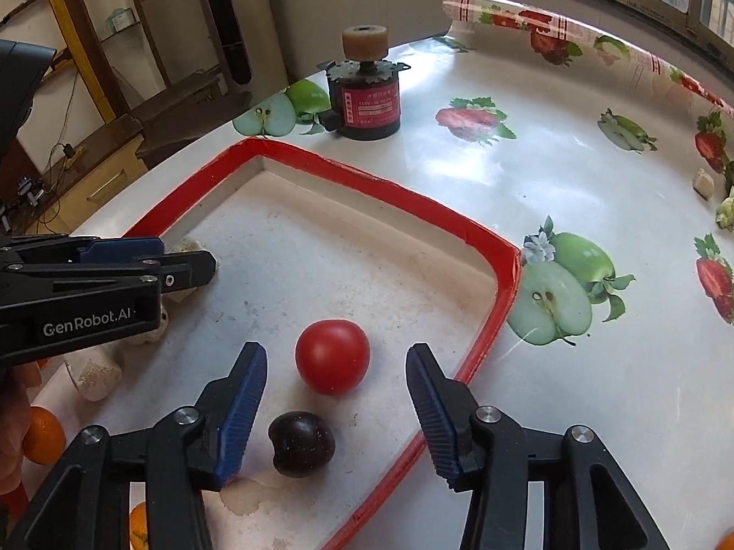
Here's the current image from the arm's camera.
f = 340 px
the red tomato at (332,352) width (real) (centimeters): 3
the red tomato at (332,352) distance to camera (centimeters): 13
